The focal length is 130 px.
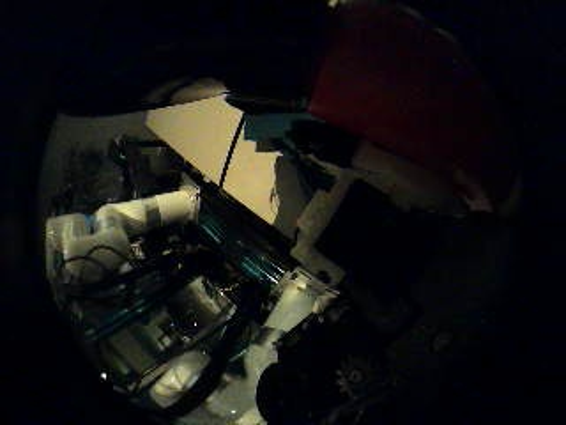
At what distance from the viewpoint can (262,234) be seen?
0.329m

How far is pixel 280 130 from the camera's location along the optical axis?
155 mm

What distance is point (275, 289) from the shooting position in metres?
0.326

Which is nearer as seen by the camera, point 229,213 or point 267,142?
point 267,142

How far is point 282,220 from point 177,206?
0.338 metres

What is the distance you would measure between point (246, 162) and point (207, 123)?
156 millimetres

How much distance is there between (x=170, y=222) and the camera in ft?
1.089

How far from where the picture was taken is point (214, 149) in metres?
0.252

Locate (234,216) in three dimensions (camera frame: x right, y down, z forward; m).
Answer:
(-0.126, 0.020, 0.349)

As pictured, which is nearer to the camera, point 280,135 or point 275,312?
point 280,135

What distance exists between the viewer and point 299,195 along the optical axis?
204mm

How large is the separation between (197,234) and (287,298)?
38.0cm

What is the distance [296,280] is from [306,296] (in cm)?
4.5

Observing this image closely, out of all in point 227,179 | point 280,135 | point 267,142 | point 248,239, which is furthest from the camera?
point 248,239

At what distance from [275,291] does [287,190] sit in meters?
0.278

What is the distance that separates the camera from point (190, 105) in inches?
10.55

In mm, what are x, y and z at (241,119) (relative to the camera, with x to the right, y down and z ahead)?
(-73, -165, 211)

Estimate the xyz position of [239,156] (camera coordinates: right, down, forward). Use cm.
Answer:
(-7.7, -9.8, 23.2)

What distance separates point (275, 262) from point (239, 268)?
144 mm

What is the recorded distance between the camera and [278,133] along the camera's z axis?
15.7 centimetres

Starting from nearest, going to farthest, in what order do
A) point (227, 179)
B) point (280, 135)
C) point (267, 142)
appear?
point (280, 135) → point (267, 142) → point (227, 179)

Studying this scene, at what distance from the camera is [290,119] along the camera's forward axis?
0.480 ft
